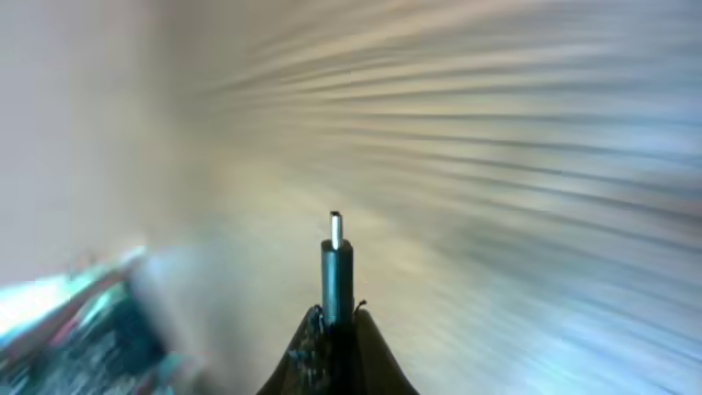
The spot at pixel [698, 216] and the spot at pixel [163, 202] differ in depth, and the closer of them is the spot at pixel [698, 216].
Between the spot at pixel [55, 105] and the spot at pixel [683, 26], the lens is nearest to the spot at pixel [683, 26].
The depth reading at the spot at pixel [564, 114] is 0.104 m.
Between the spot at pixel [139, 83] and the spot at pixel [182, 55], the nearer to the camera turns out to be the spot at pixel [182, 55].
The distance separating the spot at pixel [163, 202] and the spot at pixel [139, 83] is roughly 0.154 m.
